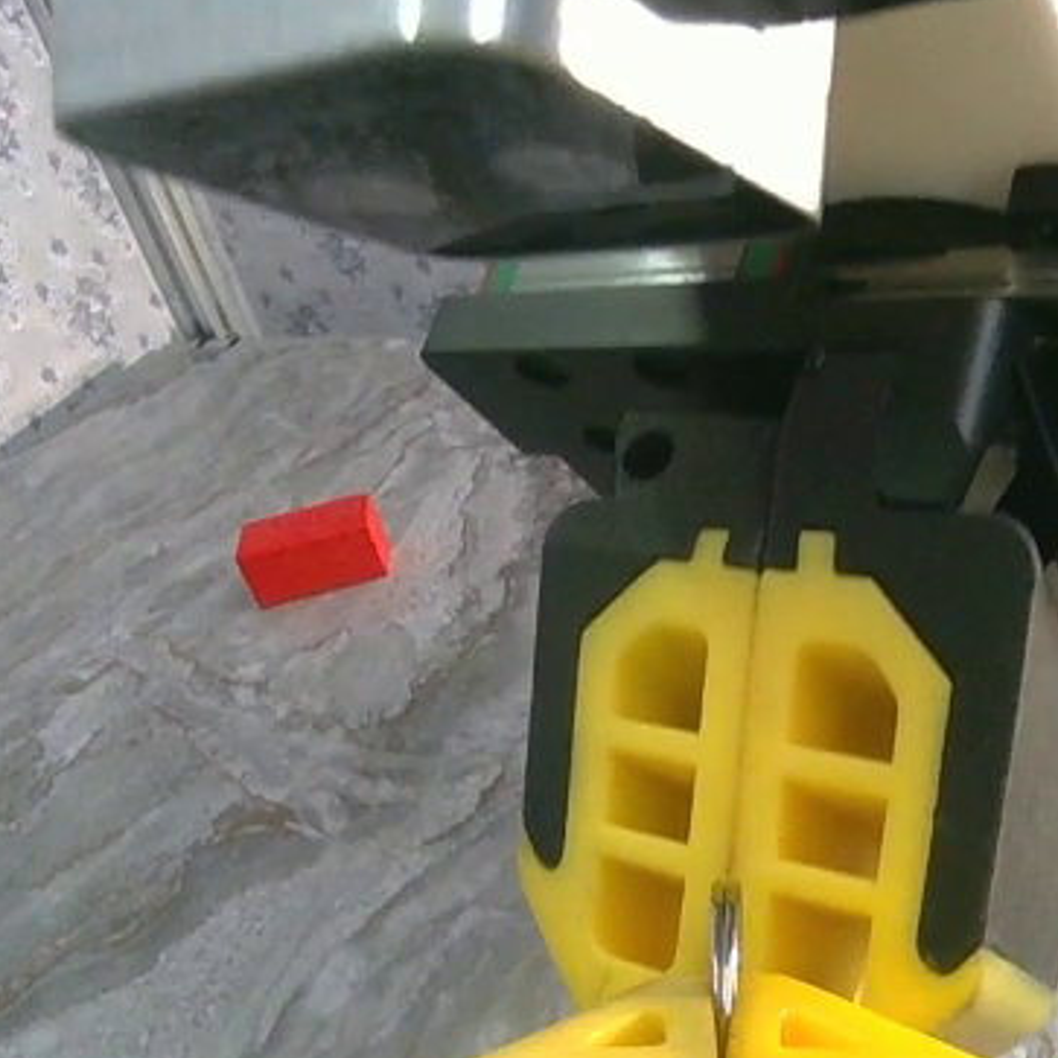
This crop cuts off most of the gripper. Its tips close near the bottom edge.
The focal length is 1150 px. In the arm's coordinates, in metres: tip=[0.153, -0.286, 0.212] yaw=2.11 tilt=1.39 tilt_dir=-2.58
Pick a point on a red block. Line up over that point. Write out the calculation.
Red block: pixel (324, 546)
Spot straight below the gripper: below the picture
Offset right in the picture ≈ -0.199 m
Offset up in the picture ≈ 0.372 m
Picture right, in the arm's axes = (cos(yaw), sin(yaw)) = (cos(2.11), sin(2.11)) = (-0.513, 0.858)
Picture up, in the arm's axes = (-sin(yaw), cos(yaw)) = (-0.858, -0.513)
Move = offset right * picture right + offset up * picture up = -0.199 * (-0.513, 0.858) + 0.372 * (-0.858, -0.513) = (-0.217, -0.362) m
Target = tip + move = (0.153, -0.286) + (-0.217, -0.362) = (-0.064, -0.648) m
Distance to move = sqrt((-0.217)^2 + (-0.362)^2) = 0.422 m
Already lined up (within 0.02 m)? 0.422 >= 0.02, so no
